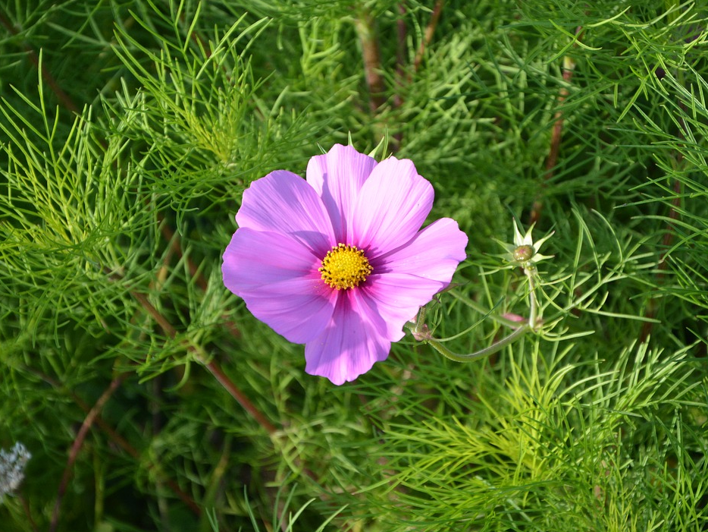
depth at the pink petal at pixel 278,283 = 38.2 cm
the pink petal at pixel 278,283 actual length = 3.9 cm
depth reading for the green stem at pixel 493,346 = 39.1 cm
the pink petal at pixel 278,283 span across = 2.5 cm
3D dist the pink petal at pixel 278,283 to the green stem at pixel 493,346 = 6.9 cm
